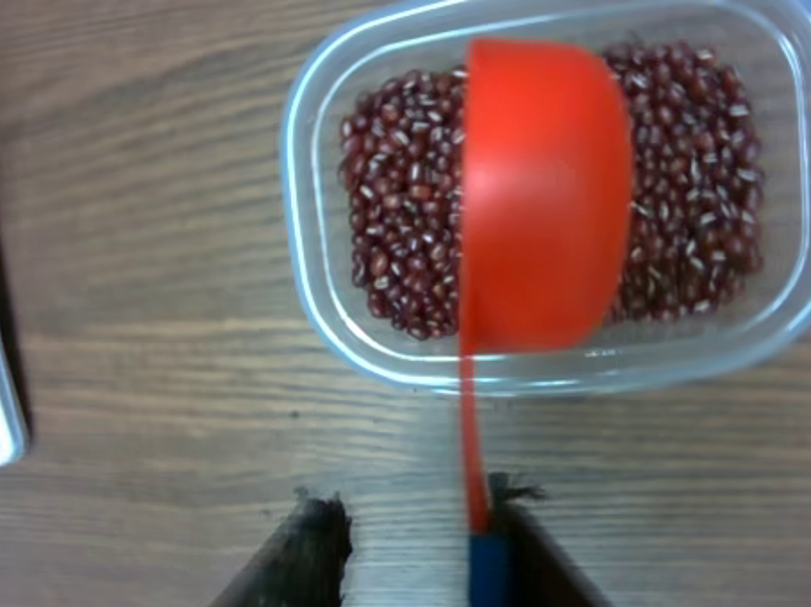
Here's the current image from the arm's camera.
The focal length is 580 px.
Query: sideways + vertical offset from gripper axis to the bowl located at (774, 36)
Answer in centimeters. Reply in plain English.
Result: The sideways and vertical offset from the gripper's axis to the bowl located at (774, 36) is 9.5 centimeters to the right and 7.6 centimeters up.
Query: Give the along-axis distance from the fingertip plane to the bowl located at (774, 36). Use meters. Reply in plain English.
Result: The forward offset of the bowl located at (774, 36) from the gripper's fingertips along the gripper's pointing direction is 0.105 meters.
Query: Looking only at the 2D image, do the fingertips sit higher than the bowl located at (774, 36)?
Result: No.
